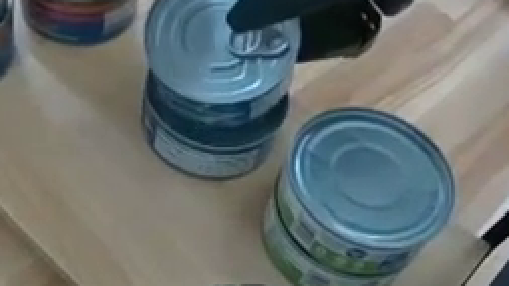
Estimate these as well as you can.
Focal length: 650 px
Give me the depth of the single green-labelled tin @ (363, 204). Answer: 31.9 centimetres
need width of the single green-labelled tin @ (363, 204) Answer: 8.4 centimetres
